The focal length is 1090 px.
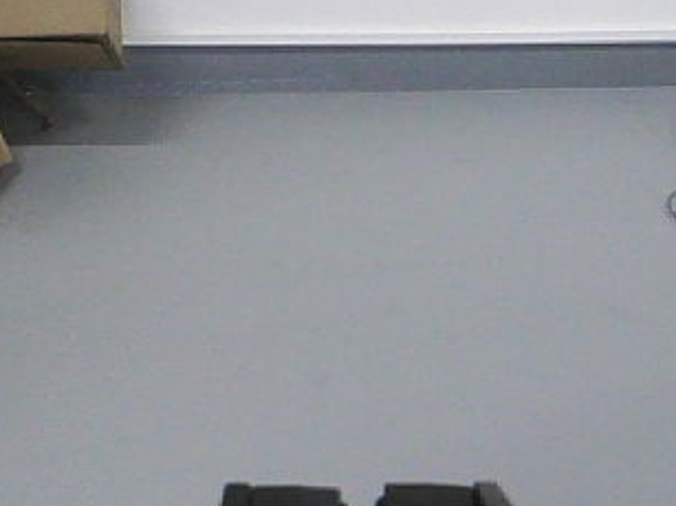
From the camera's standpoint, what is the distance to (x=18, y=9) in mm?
1938

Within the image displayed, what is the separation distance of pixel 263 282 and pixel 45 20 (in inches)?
24.50

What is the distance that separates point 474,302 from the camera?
172.8 centimetres

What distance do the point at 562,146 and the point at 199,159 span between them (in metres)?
0.713

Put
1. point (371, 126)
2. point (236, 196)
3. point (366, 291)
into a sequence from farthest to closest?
point (371, 126), point (236, 196), point (366, 291)

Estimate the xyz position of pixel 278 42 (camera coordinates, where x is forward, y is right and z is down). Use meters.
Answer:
(2.298, -0.124, -0.439)

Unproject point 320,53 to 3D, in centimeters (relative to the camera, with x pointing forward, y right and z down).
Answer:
(231.9, -3.7, -42.1)

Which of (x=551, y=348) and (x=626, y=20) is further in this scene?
(x=626, y=20)

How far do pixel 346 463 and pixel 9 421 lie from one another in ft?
1.515

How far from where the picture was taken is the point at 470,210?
1962 millimetres

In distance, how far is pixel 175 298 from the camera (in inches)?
68.16

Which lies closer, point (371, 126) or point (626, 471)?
point (626, 471)

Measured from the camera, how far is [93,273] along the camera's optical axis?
1.782m

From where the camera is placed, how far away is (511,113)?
7.507 ft

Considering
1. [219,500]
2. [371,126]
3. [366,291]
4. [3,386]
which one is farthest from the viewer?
[371,126]

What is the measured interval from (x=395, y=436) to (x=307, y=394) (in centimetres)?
14.8

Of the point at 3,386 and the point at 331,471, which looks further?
the point at 3,386

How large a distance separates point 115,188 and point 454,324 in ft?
2.343

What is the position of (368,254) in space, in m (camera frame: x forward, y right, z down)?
(1.838, 0.051, 0.002)

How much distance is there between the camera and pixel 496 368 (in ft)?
5.209

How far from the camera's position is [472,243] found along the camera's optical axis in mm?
1873

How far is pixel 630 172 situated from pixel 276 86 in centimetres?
77.0

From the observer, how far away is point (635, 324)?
168.2 cm
